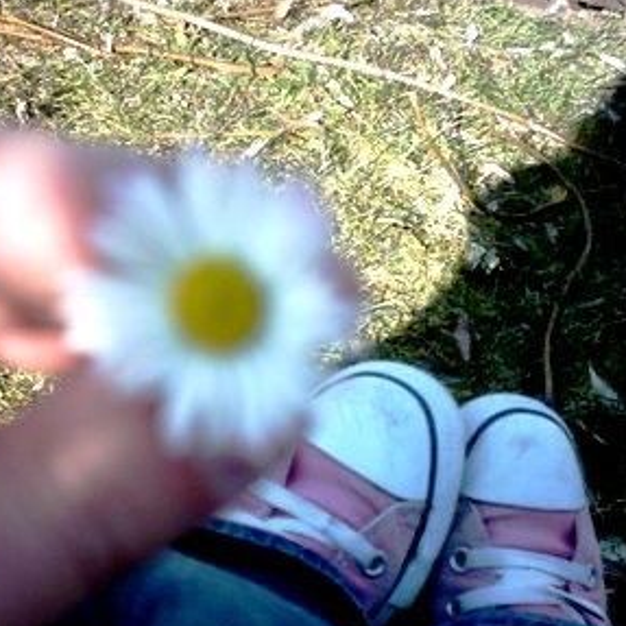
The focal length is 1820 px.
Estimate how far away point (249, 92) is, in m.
1.197
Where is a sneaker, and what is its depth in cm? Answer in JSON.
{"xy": [367, 483], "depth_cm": 110.5}
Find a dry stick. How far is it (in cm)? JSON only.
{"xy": [345, 64], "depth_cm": 120.0}
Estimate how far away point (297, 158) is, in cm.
118.3
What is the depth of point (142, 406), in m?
0.637
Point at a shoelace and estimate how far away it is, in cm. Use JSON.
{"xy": [310, 524], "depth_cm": 107.8}
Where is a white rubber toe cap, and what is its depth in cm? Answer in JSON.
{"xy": [520, 454], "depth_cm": 110.6}
